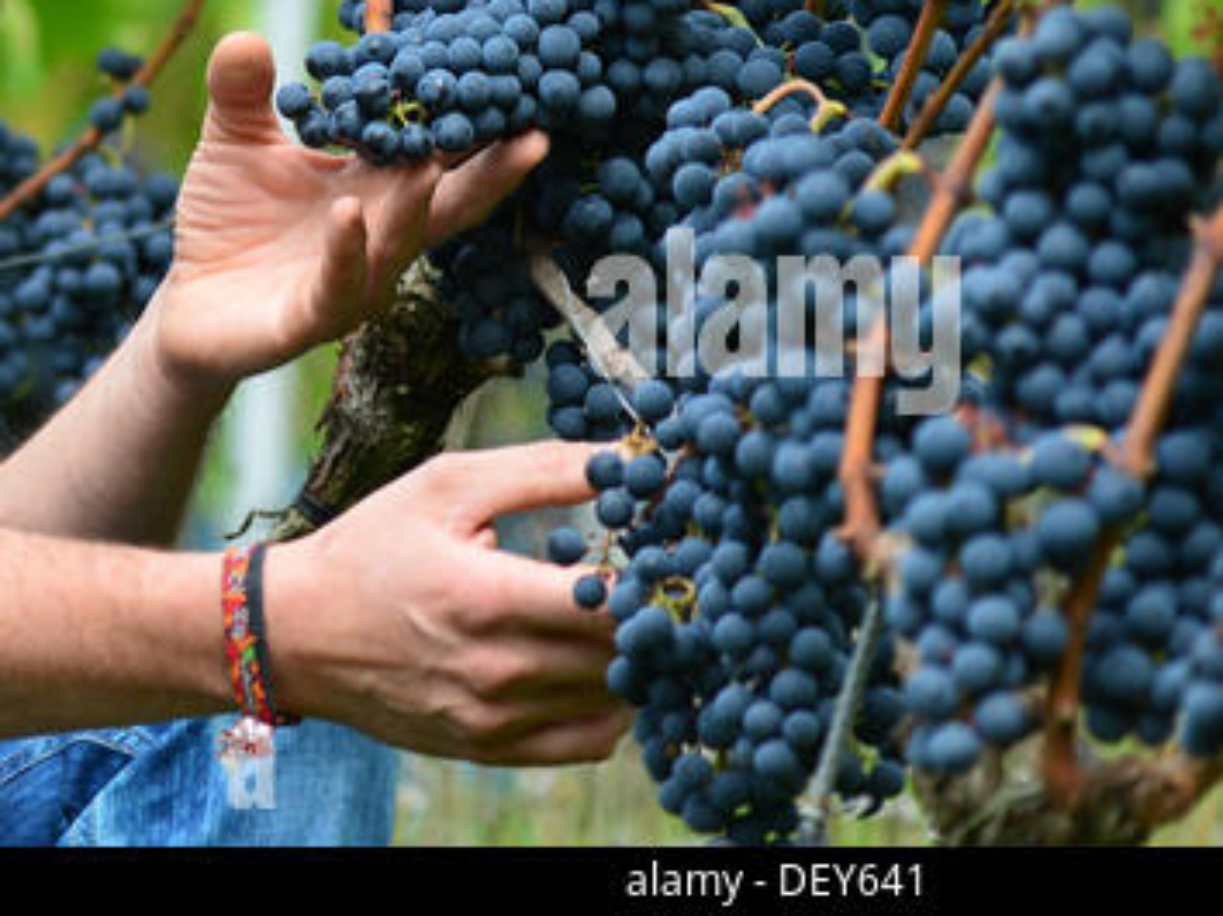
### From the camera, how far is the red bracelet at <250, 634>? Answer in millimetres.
1062

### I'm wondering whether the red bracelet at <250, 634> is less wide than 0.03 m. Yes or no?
Yes.

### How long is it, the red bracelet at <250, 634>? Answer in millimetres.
63

